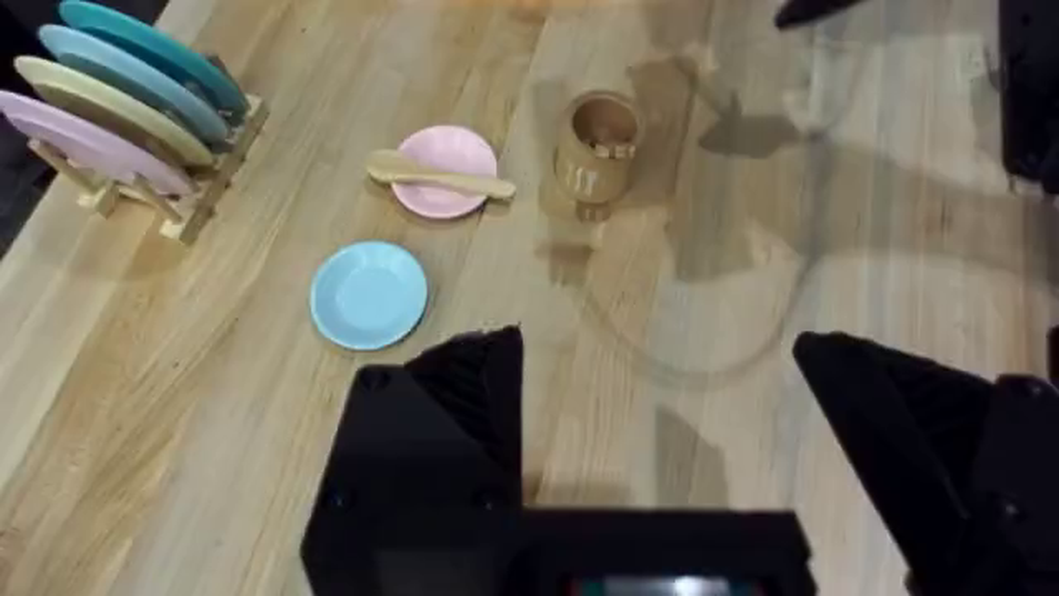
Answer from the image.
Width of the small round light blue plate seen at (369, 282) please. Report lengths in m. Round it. 0.08 m
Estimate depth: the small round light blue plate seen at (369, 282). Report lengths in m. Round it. 0.42 m
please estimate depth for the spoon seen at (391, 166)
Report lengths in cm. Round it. 44 cm
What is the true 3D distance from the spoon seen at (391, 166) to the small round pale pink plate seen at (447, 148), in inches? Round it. 2 in
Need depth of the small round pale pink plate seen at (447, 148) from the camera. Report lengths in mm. 457 mm
